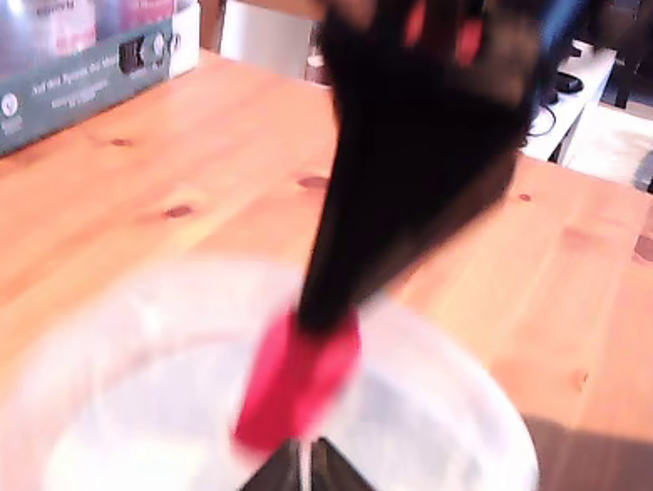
1. Next, the distance between the spot at pixel 601,129 and the spot at pixel 156,96. Measure in cm. Leave out the unit.
246.2
2. Distance to the spot at pixel 601,129 exceeds distance to the spot at pixel 401,52 by how much? Measure in cm. Leave out the unit.
260.3
3. Say the depth of the spot at pixel 407,91. Measure in cm. Leave out the unit.
21.9
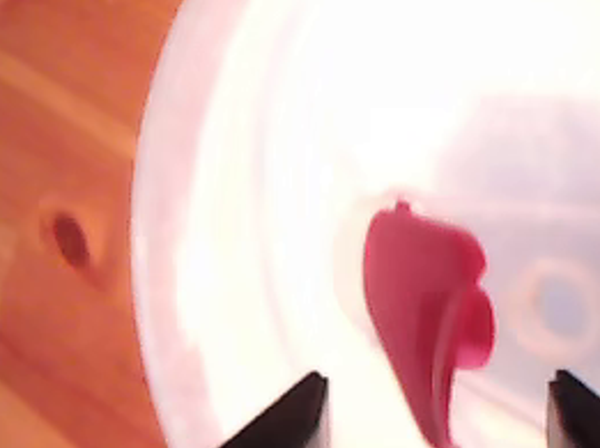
4. Next, the distance between the spot at pixel 412,400 and the red tab handle @ 433,315. Measure in cm. Leave out the unit.
2.0
5. Say the depth of the spot at pixel 302,70. Measure in cm. Leave out the unit.
23.0
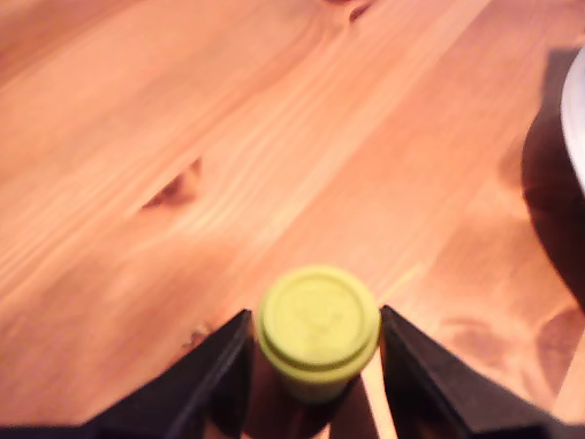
6. Next, the distance between the green coffee capsule @ 318,330 and the spot at pixel 537,311. Measure in cm. Leave out the unit.
7.8
7. Say the depth of the green coffee capsule @ 318,330. Measure in cm. Leave out the unit.
12.5
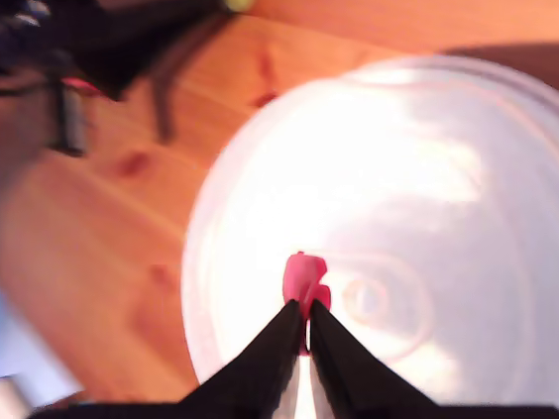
8. Next, the distance between the spot at pixel 7,142 and the translucent plastic dome @ 409,228. Measure in cm. Leave out the unit.
43.6
9. Say the depth of the translucent plastic dome @ 409,228. Measure in cm. Leave out the unit.
20.4
